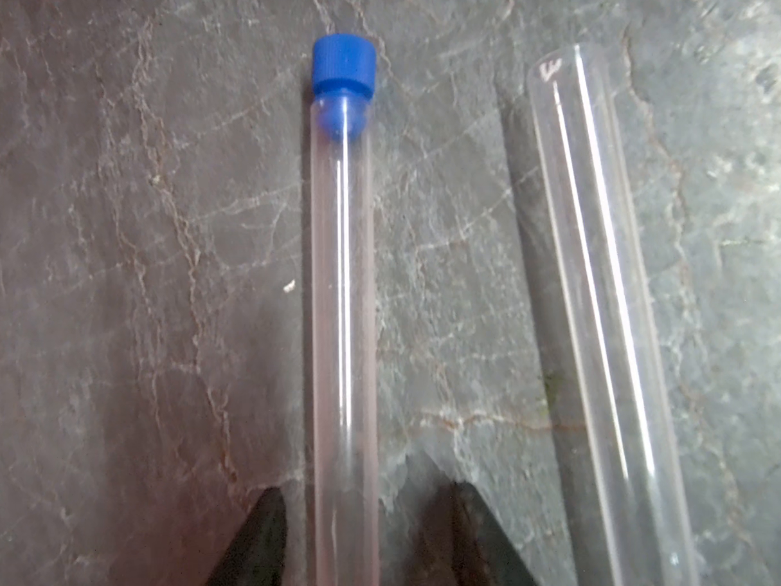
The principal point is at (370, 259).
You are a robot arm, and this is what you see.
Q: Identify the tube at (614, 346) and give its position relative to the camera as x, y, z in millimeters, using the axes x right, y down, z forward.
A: 52, 17, 92
